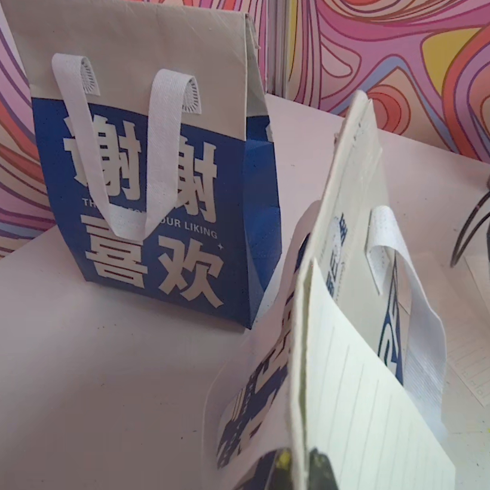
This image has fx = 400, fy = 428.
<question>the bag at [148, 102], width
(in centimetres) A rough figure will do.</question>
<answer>21 centimetres</answer>
